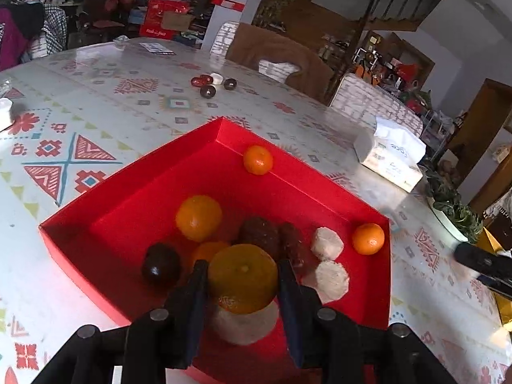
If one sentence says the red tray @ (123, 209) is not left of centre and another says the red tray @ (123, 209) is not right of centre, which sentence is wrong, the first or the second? The first
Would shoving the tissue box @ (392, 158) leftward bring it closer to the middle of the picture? Yes
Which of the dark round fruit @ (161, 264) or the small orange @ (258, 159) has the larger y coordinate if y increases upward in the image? The small orange
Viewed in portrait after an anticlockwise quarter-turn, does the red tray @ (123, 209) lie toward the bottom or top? Bottom
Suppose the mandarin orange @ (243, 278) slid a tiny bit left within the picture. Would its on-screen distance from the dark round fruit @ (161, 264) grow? No
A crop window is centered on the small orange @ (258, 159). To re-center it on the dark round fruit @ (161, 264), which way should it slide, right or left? Left
